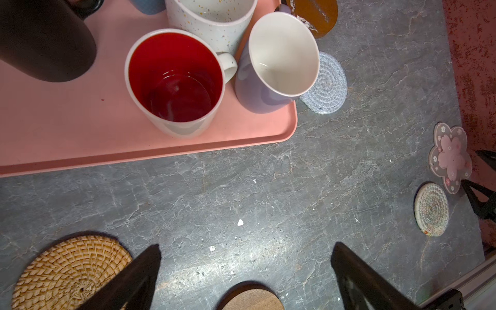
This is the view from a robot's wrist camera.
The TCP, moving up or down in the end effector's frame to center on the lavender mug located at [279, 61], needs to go 9 centimeters up.
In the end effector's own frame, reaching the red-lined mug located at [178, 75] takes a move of 8 centimeters left, 7 centimeters up and 18 centimeters forward.
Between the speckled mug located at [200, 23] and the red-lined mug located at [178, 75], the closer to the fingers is the speckled mug.
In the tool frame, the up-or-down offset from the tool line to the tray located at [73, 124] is 3 centimeters up.
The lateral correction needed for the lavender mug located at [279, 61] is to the right.
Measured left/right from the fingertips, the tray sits 19 centimeters left.
